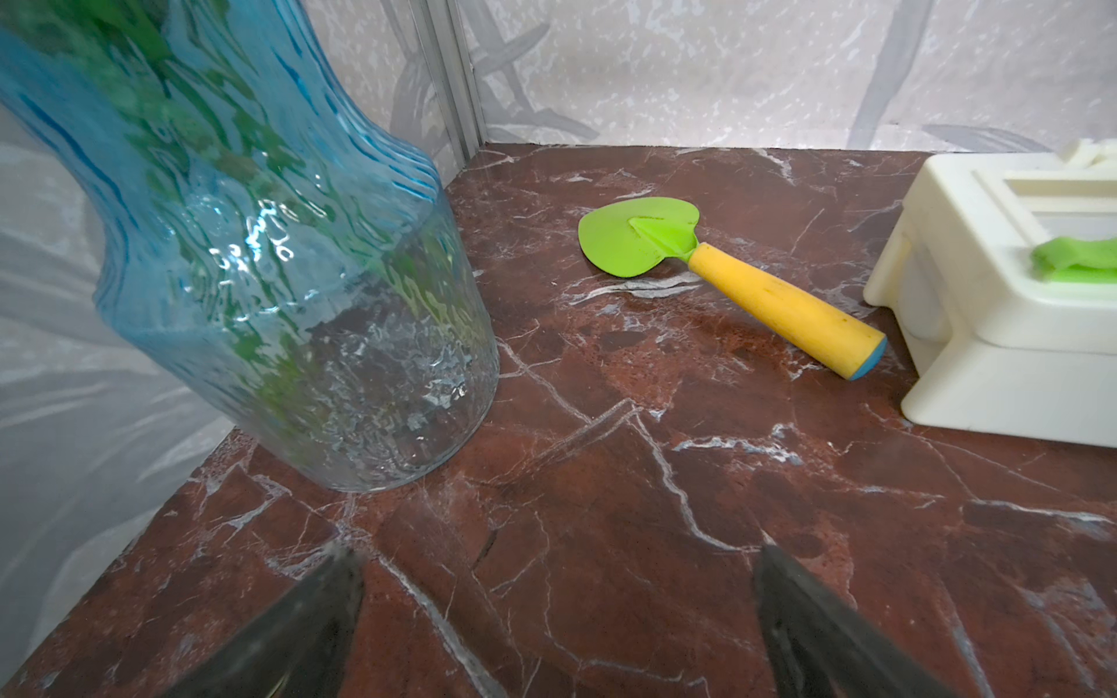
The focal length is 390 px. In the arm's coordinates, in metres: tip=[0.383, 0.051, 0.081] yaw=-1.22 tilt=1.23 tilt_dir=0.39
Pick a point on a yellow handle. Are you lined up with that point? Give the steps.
Yellow handle: at (712, 278)
Spot straight below the gripper: (579, 629)
Gap right in the image ≈ 0.085 m
Gap up in the image ≈ 0.152 m
Image right, in the arm's axes = (cos(yaw), sin(yaw)) = (cos(-1.22), sin(-1.22)) = (0.344, -0.939)
Image up, in the arm's axes = (-sin(yaw), cos(yaw)) = (0.939, 0.344)
Move = gap right × image right + gap up × image up = 0.085 × (0.344, -0.939) + 0.152 × (0.939, 0.344) = (0.172, -0.028) m
Target = tip + move = (0.383, 0.051) + (0.172, -0.028) = (0.555, 0.023) m
Distance to move = √(0.172² + (-0.028)²) = 0.174 m
Lined up (within 0.02 m)? 0.174 ≥ 0.02, so no
